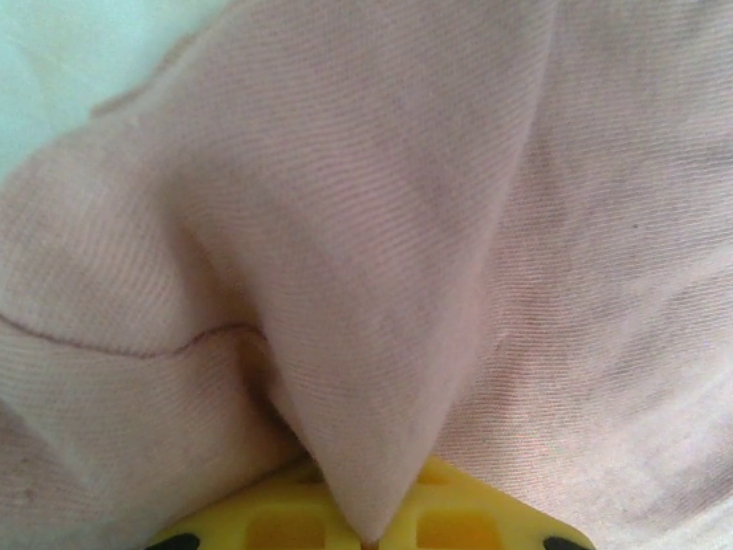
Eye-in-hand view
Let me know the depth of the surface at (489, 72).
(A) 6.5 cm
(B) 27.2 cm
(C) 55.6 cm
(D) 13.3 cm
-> (A) 6.5 cm
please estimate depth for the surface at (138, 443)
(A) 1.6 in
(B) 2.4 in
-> (B) 2.4 in
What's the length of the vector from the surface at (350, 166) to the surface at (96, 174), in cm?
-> 2.8 cm
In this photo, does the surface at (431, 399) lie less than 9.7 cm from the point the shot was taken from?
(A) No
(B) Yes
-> (B) Yes
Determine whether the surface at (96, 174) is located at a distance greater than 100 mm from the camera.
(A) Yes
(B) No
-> (B) No
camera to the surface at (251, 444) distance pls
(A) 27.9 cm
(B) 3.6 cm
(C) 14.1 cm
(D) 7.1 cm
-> (D) 7.1 cm
